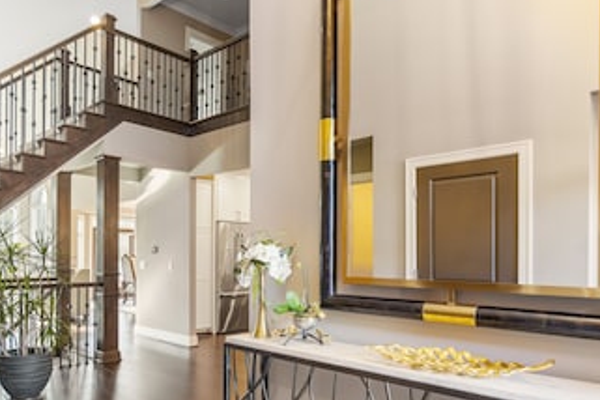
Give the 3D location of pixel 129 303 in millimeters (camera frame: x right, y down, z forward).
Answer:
(-4528, 2753, 11372)

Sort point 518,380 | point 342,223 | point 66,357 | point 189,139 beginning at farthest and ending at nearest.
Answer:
1. point 189,139
2. point 66,357
3. point 342,223
4. point 518,380

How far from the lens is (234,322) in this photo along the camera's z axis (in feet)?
23.4

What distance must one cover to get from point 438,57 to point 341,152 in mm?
531

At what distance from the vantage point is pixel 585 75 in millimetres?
1655

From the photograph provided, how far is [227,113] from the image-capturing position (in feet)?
19.9

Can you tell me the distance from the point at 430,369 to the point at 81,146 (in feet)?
15.4

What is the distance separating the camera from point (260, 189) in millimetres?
2544

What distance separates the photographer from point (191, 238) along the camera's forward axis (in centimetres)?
616

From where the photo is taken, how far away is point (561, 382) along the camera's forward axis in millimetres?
1523

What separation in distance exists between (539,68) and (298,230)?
3.82 feet

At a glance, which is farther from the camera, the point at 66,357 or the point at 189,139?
the point at 189,139

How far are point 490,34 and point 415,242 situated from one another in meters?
0.79

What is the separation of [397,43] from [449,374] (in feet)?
4.43

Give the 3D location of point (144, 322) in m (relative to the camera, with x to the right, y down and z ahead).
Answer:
(-2.44, 1.92, 6.72)

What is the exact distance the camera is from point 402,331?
6.47ft

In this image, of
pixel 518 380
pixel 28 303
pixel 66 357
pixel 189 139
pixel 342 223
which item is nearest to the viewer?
pixel 518 380

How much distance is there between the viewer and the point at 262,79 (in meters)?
2.60

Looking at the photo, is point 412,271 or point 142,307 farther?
point 142,307

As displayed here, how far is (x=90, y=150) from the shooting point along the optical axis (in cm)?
533

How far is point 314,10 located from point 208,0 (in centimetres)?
581

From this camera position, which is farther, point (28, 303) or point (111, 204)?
point (111, 204)

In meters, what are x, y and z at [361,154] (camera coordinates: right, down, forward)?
(0.25, -0.19, 2.16)
